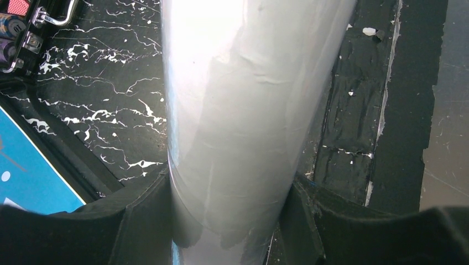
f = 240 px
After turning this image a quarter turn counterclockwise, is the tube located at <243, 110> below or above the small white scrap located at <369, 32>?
below
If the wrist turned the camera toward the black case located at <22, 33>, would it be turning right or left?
left
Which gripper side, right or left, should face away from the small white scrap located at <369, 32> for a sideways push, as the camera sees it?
left
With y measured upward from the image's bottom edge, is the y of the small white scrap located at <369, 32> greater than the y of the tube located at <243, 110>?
yes
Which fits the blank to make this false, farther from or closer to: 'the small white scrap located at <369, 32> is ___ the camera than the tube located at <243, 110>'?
closer to
